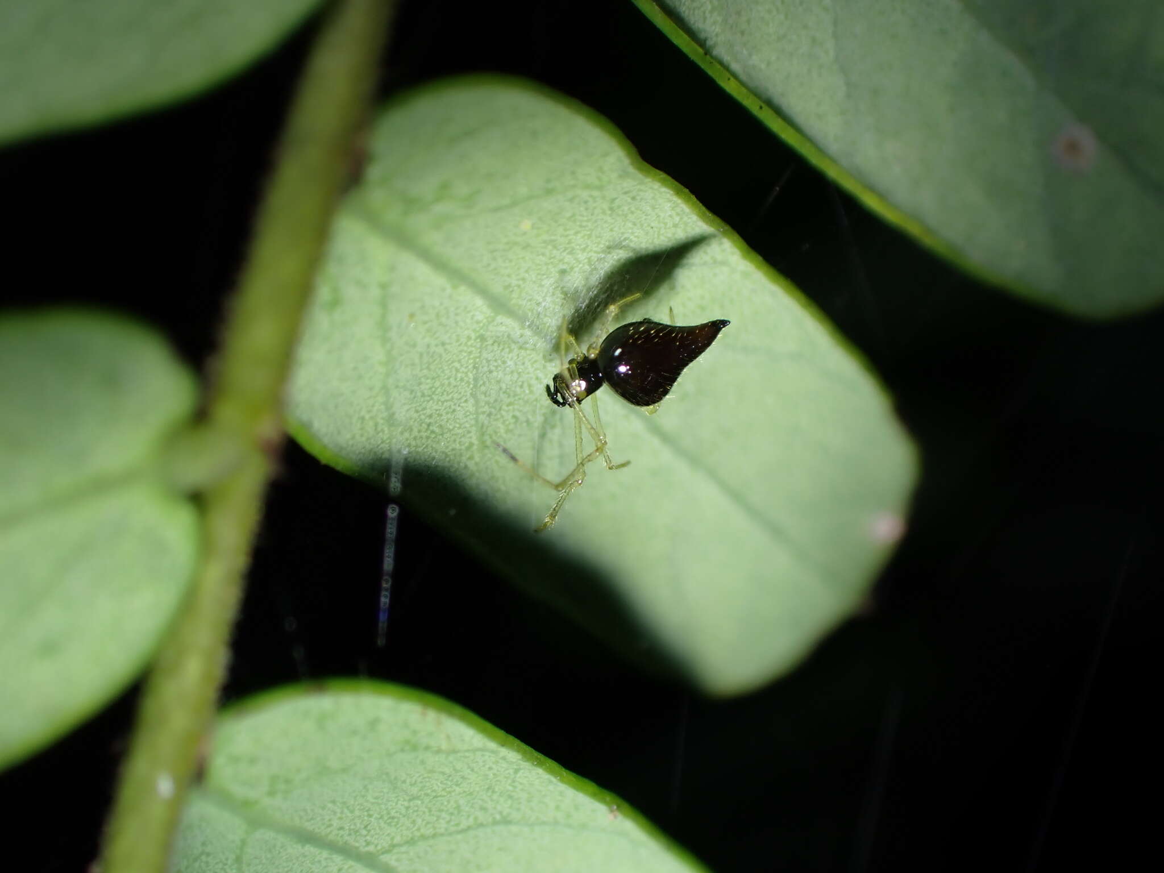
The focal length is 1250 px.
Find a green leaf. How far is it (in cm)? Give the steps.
Pixel: (486, 357)
Edges: (365, 181), (849, 609)
Span in the image = √((849 - 365)² + (609 - 181)²) = 646 px
Physical span ≈ 1.7 cm
Distance = focal length · physical span / span in the image = 1250 · 1.7 / 646 = 3.3 cm
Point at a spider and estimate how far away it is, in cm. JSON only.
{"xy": [625, 375], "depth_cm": 3.6}
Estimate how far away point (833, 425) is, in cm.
3.4
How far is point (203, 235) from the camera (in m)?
0.037
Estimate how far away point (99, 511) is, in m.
0.027
